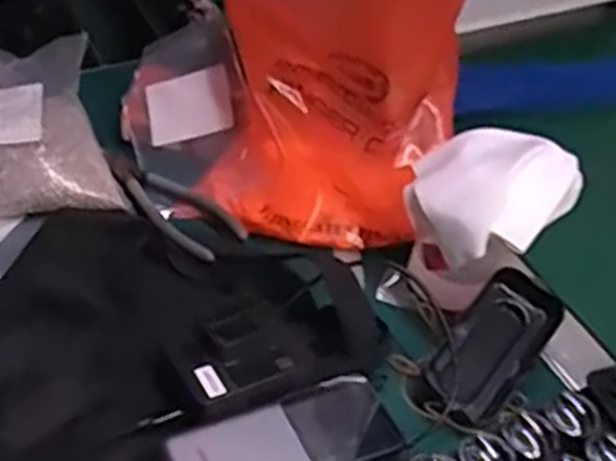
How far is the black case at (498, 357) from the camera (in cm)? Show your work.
Opposite edges: (538, 284), (446, 415)
True span ~ 10.4 cm
Apparent span = sqrt((538 - 446)**2 + (415 - 284)**2) = 160 px
Focal length ~ 860 px
Distance from the camera = focal length * true span / apparent span = 860 * 10.4 / 160 = 55.9 cm
